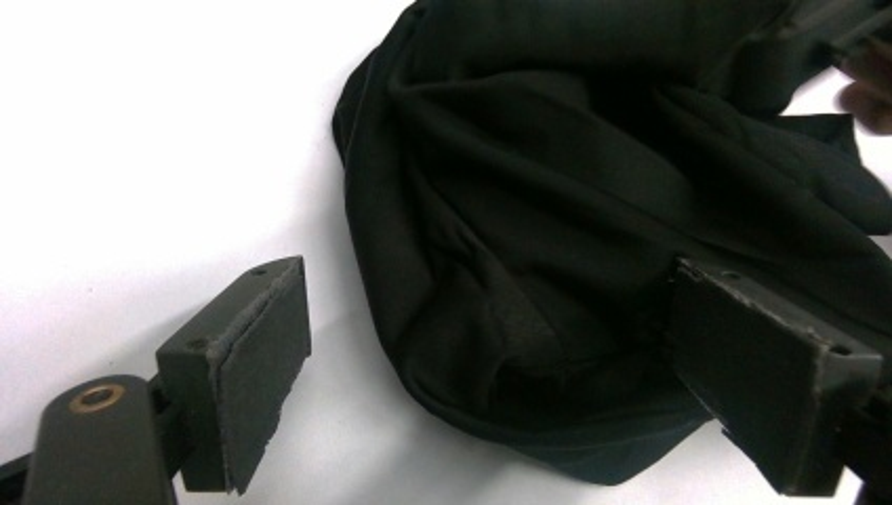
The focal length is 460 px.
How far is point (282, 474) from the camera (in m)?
0.094
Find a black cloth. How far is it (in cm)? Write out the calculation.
Position in the image: (552, 167)
Edges: (354, 241), (869, 241)
Apparent size = 869 - 354 = 515 px
Actual size: about 11.6 cm
Distance from the camera = focal length * actual size / apparent size = 460 * 11.6 / 515 = 10.4 cm
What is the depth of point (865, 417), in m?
0.056
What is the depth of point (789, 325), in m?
0.064
